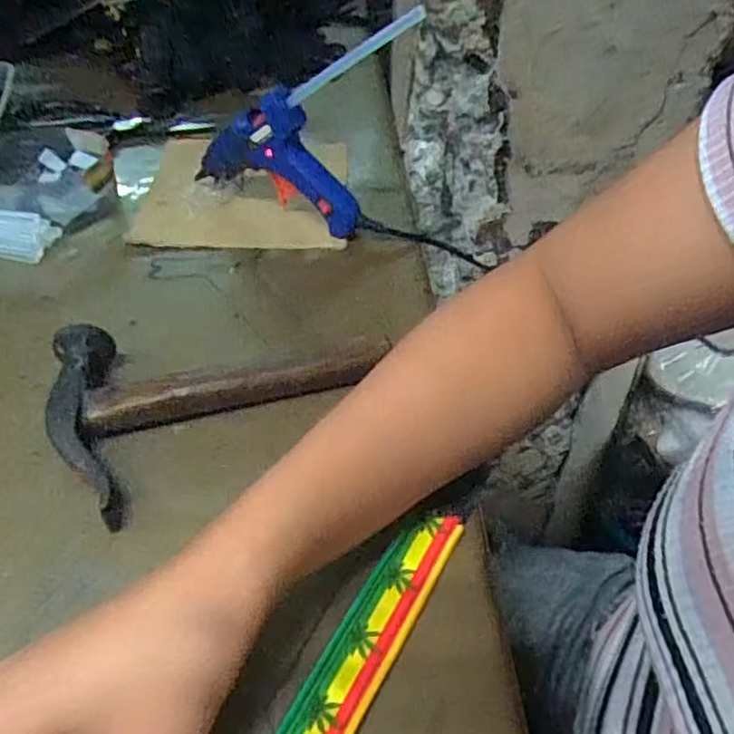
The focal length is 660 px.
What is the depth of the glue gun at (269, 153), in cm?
47.8
